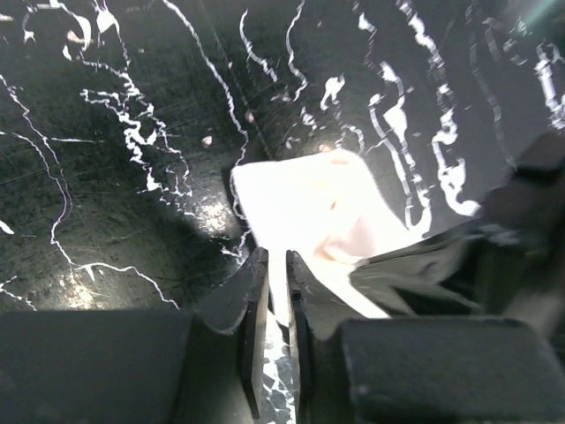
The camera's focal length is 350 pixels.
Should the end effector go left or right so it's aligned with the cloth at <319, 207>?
right
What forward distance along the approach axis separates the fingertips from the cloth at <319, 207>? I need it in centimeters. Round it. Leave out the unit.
4
